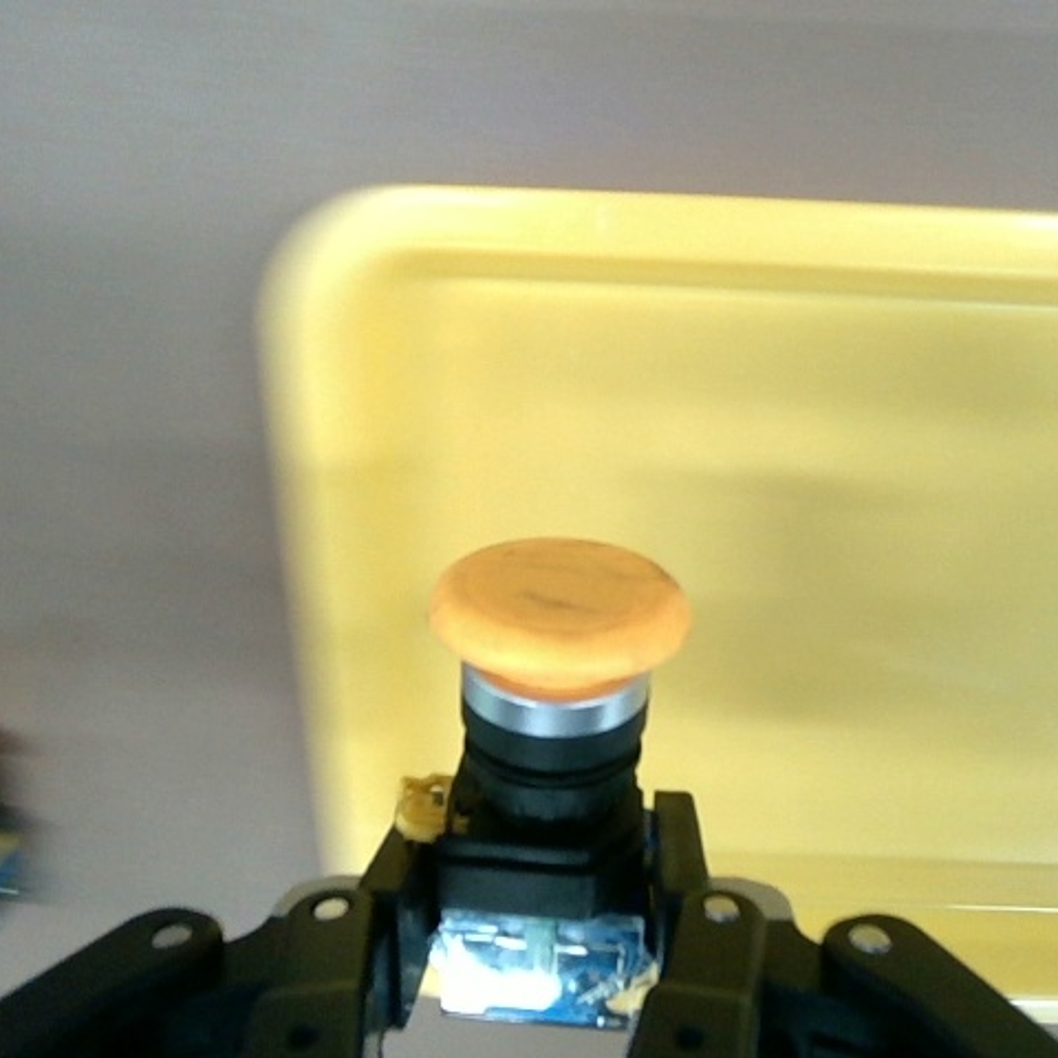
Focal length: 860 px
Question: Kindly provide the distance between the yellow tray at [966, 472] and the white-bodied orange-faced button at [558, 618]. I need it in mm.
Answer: 163 mm.

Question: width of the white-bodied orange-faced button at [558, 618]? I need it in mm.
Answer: 39 mm.

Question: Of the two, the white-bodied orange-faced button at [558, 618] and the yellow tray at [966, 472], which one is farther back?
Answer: The yellow tray.

